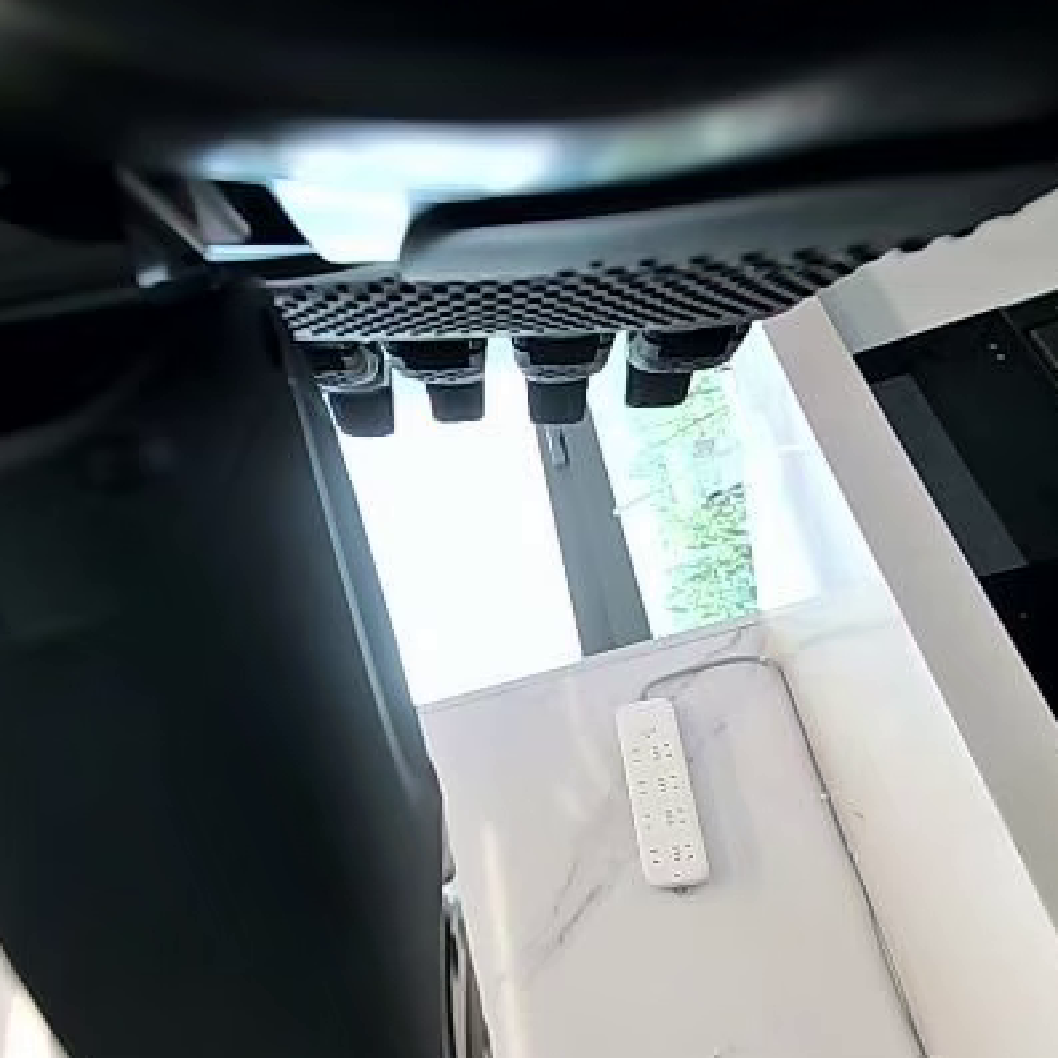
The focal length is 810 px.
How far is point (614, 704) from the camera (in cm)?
103.3
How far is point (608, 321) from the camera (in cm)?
9.5
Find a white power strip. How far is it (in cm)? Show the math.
Position in the image: (664, 790)
Edges: (642, 699), (679, 887)
Span in pixels = sqrt((679 - 642)**2 + (887 - 699)**2) = 192 px
True span ~ 22.1 cm
Depth = focal length * true span / span in pixels = 810 * 22.1 / 192 = 93.2 cm
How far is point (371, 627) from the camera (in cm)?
6.7
